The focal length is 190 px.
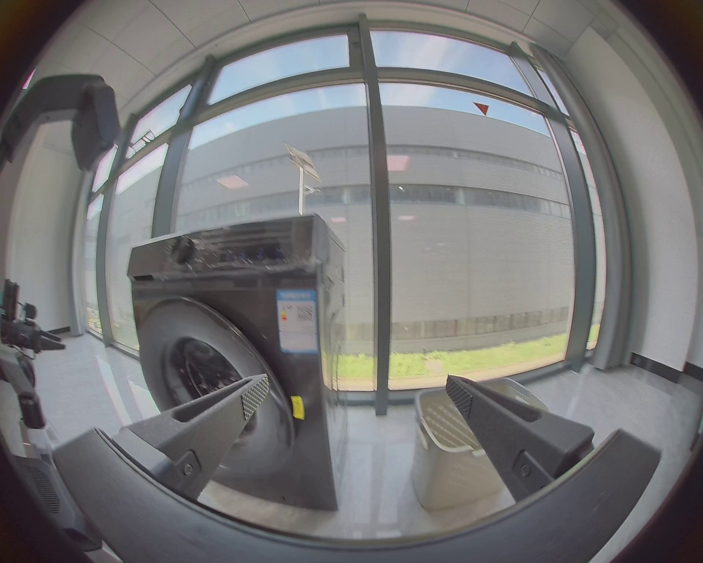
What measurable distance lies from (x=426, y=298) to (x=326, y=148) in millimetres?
964

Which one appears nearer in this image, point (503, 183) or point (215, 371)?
point (215, 371)

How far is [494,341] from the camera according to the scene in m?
0.900

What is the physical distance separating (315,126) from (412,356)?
140.8cm

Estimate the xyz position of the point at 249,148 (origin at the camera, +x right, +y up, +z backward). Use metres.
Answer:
(-0.643, 0.828, -0.955)

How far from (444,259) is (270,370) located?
34.19 inches

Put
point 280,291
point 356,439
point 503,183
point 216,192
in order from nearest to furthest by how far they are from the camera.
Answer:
1. point 280,291
2. point 356,439
3. point 503,183
4. point 216,192

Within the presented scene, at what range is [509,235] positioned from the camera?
2.786 ft

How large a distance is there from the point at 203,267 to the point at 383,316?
2.245 feet

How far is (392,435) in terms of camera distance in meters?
0.697

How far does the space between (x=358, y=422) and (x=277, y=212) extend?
1.158 metres

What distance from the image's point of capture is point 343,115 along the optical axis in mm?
896

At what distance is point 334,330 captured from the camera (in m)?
0.424

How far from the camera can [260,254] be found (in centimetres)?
30.0

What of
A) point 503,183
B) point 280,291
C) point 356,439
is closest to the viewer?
point 280,291

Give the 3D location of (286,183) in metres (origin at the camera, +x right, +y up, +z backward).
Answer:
(-0.359, 0.537, -0.947)

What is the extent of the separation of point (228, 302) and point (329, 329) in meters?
0.199

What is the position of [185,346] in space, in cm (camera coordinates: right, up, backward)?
(-42.5, -16.6, -37.2)

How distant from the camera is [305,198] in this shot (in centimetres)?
94.4

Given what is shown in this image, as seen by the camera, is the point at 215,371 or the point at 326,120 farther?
the point at 326,120

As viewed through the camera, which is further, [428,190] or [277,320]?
[428,190]

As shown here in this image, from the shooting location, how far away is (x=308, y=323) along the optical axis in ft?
1.008

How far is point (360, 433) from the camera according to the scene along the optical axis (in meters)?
0.724
